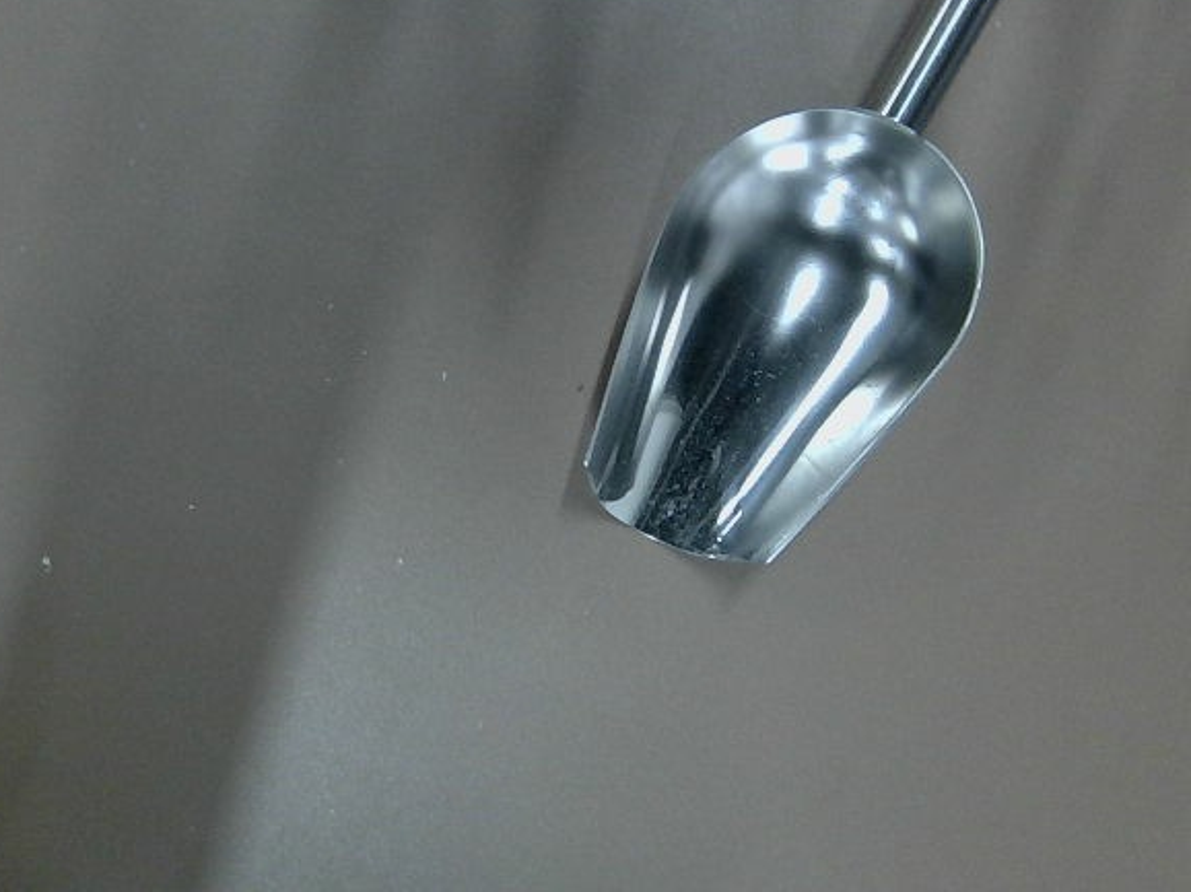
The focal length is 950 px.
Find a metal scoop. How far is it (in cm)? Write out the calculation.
Pixel: (808, 289)
Endpoints: (740, 137), (970, 321)
Size in pixels = √((970 − 740)² + (321 − 137)²) = 295 px
Physical size ≈ 8.9 cm
Distance from the camera = focal length × physical size / size in pixels = 950 × 8.9 / 295 = 28.7 cm
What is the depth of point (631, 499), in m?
0.316
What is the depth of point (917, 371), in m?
0.292
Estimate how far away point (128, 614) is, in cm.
31.1
